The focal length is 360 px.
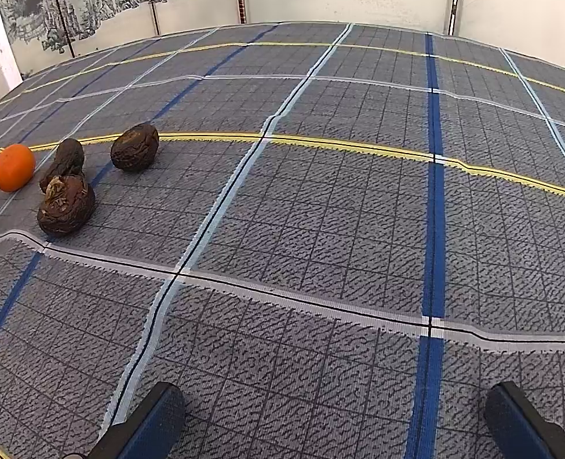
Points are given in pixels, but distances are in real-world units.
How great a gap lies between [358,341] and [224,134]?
16.5 cm

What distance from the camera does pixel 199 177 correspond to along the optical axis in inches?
7.84

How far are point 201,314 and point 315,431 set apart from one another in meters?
0.06

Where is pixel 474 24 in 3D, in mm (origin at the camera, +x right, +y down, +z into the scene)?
(384, -465, 597)

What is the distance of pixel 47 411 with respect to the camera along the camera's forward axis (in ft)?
0.36

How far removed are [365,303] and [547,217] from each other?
0.12 meters

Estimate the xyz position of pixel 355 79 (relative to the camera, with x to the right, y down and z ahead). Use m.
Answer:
(0.057, -0.130, 0.281)

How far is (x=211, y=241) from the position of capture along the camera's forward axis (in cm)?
16.1

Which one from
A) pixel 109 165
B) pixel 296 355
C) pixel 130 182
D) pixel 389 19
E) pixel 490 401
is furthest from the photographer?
pixel 389 19

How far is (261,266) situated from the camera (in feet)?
0.48

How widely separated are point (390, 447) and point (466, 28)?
0.82 m

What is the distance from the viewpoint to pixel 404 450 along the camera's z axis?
0.09 m

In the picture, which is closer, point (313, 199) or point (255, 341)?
point (255, 341)

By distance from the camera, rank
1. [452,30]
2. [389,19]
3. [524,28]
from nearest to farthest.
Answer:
[524,28], [452,30], [389,19]

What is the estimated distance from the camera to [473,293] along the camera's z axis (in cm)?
12.4

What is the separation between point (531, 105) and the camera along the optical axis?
0.25 metres

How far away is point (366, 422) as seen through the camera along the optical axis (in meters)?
0.10

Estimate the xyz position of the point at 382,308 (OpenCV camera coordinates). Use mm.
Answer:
(37, 29, 126)

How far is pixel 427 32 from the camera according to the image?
0.41 metres

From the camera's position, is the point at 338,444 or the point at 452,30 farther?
the point at 452,30

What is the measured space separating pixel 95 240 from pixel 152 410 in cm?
12.0

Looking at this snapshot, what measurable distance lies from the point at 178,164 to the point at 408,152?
0.449 feet
